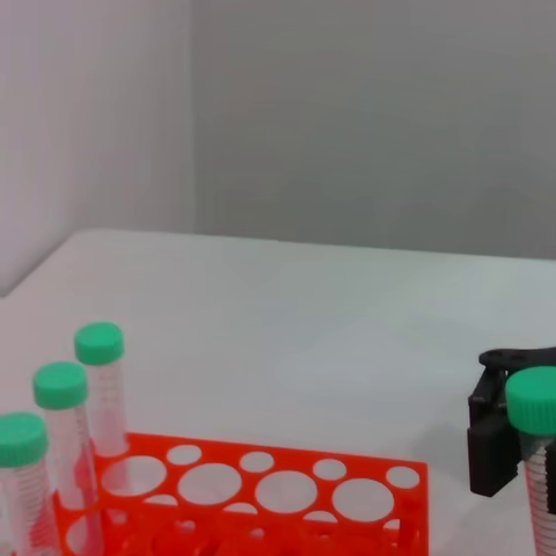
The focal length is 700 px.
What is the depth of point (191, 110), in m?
1.114
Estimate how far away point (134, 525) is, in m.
0.336
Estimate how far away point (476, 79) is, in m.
1.083
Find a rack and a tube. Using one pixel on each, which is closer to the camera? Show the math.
Rack: pixel (243, 491), depth ~ 33.6 cm
Tube: pixel (548, 407), depth ~ 23.7 cm
Compare the depths: 23.7 < 33.6
Closer: tube
